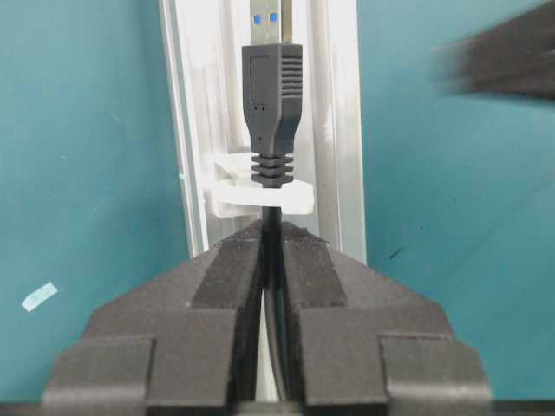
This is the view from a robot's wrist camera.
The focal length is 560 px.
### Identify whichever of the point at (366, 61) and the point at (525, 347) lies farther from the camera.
The point at (525, 347)

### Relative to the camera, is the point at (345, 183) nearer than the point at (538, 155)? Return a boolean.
True

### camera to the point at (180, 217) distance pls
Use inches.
8.0 inches

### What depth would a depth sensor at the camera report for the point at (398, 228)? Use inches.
9.4 inches

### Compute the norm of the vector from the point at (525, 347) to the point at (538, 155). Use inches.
3.8 inches

